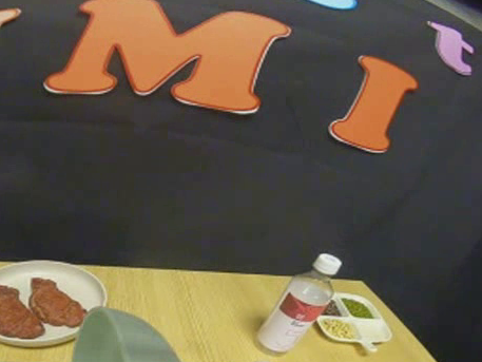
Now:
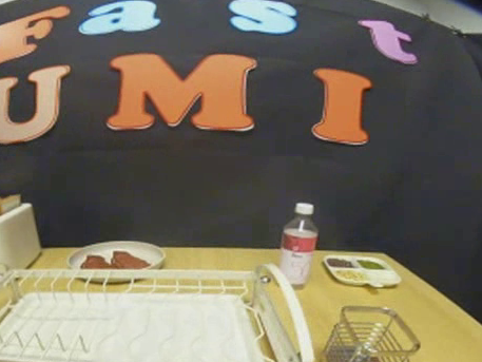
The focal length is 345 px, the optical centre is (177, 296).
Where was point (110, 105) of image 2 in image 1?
[58, 58]
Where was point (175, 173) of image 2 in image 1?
[130, 162]
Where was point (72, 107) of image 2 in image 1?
[2, 59]
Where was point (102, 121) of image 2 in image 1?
[39, 81]
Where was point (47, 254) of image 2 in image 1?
out of view
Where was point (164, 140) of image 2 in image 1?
[124, 115]
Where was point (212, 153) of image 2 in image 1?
[188, 139]
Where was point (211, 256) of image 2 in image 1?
[168, 286]
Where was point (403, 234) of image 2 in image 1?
[385, 260]
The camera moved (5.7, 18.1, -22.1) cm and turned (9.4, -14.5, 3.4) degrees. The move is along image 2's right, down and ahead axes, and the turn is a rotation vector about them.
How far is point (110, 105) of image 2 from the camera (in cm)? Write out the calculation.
Same point in image 1: (58, 58)
Lens distortion: too large to triangulate
Estimated depth ≈ 72.5 cm
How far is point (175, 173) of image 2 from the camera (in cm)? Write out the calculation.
Same point in image 1: (130, 162)
Lens distortion: too large to triangulate
Estimated depth ≈ 81.4 cm
